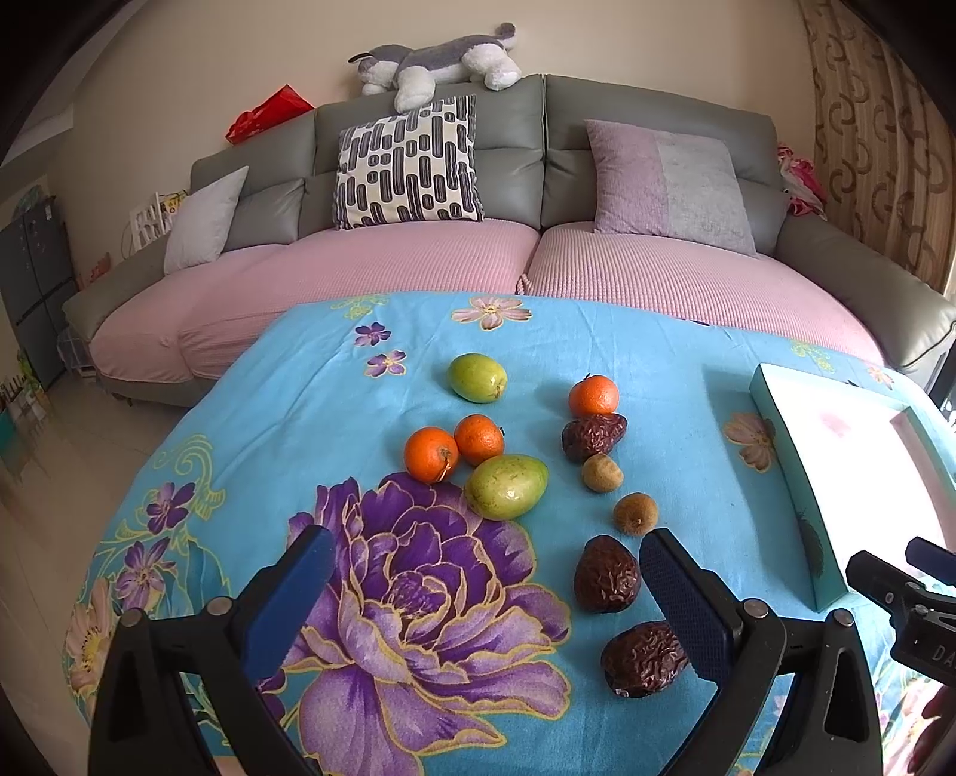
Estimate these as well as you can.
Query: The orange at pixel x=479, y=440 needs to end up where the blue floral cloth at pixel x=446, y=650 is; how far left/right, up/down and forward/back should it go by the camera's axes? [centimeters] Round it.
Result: Left 2 cm, down 10 cm, back 8 cm.
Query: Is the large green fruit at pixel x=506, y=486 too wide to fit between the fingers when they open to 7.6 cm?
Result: No.
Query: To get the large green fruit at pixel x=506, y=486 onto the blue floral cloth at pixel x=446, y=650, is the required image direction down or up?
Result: Down.
